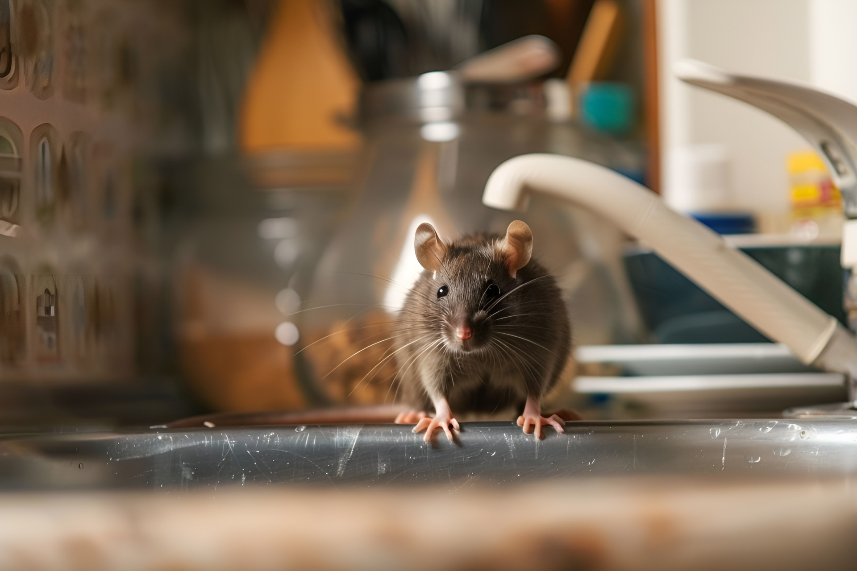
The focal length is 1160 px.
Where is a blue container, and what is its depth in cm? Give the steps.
Location: (608, 107)
Opposite edges: (580, 97), (633, 116)
Size in the image = √((633 − 580)² + (116 − 97)²) = 56 px
True size ≈ 4.8 cm
Depth = focal length × true size / size in the image = 1160 × 4.8 / 56 = 99.4 cm
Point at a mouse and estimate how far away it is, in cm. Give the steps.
Location: (479, 331)
Opposite edges: (453, 439), (491, 233)
Size in the image = √((491 − 453)² + (439 − 233)²) = 209 px
True size ≈ 10.9 cm
Depth = focal length × true size / size in the image = 1160 × 10.9 / 209 = 60.5 cm
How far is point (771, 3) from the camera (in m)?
0.942
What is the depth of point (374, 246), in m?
0.826
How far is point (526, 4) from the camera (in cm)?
102.9
